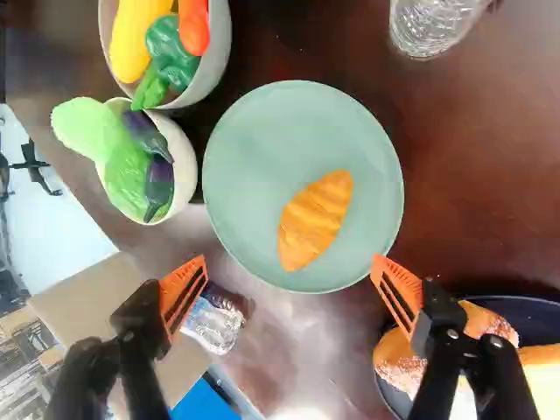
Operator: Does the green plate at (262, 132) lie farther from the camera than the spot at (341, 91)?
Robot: Yes
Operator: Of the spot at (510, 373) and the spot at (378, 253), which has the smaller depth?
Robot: The spot at (510, 373)
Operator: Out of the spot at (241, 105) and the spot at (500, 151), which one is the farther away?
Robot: The spot at (241, 105)
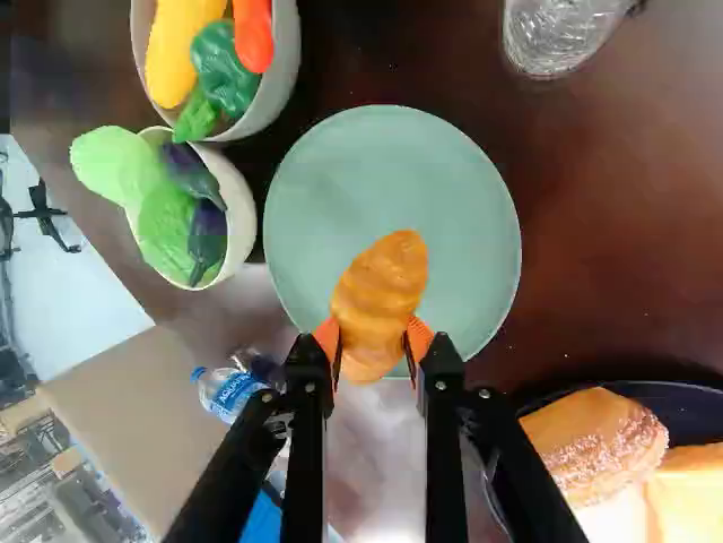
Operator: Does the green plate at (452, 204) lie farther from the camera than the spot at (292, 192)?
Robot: No
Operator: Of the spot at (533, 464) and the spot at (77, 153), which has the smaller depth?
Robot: The spot at (533, 464)
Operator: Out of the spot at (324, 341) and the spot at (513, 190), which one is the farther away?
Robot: The spot at (513, 190)
